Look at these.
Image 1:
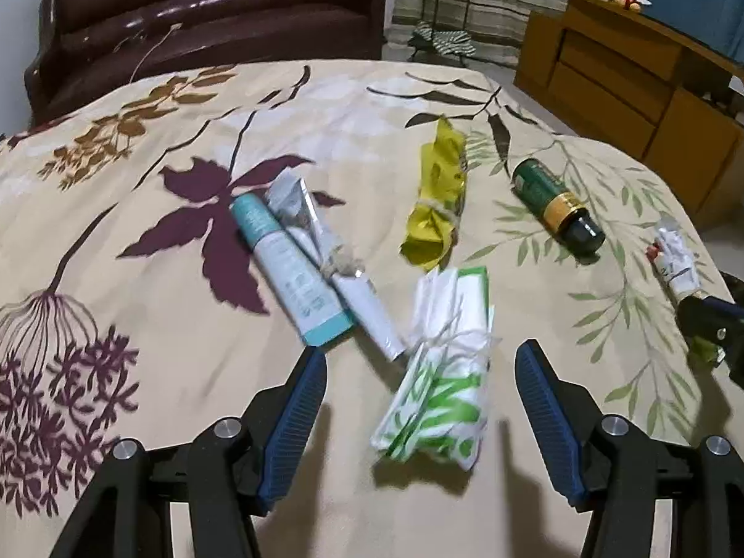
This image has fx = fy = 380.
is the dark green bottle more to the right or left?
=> right
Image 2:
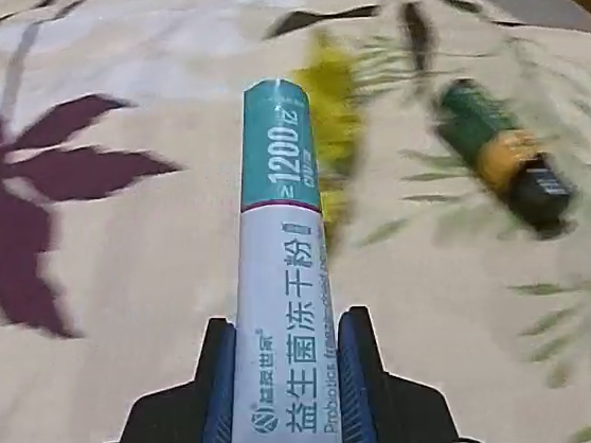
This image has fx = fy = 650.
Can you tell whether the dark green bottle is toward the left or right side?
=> right
